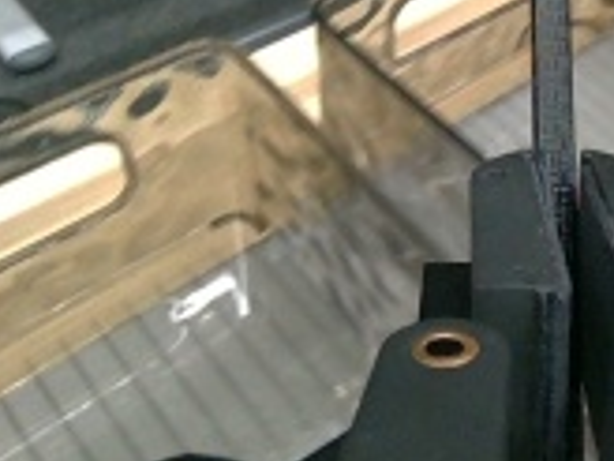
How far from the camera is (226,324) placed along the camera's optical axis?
0.264 m

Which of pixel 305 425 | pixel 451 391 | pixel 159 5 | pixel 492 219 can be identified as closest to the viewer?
pixel 451 391

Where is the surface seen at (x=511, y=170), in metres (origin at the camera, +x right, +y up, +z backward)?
(0.027, 0.008, -0.103)

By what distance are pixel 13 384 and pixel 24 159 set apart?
0.233 feet

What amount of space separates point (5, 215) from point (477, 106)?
0.569 ft

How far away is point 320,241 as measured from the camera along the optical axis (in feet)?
0.812

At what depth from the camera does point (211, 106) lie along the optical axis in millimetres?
245

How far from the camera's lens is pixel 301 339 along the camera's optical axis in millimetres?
259

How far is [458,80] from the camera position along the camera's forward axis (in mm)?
311

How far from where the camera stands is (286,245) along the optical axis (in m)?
0.277

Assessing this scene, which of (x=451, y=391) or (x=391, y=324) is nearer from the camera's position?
(x=451, y=391)

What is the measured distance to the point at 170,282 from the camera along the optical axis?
273mm

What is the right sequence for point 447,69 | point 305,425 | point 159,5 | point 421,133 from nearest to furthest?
point 421,133 < point 305,425 < point 447,69 < point 159,5

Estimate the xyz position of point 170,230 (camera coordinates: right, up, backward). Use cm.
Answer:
(-4.1, 0.1, -27.1)

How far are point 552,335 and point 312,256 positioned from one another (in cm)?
18.3

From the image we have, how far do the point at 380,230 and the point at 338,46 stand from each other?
6.1 centimetres

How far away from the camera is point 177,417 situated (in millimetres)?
247

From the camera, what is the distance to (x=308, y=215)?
245 mm

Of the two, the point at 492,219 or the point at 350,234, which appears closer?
the point at 492,219

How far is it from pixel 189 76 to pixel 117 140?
2.6 centimetres

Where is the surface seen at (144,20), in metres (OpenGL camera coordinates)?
(-0.259, 0.347, -1.393)

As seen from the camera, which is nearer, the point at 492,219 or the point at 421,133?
the point at 492,219
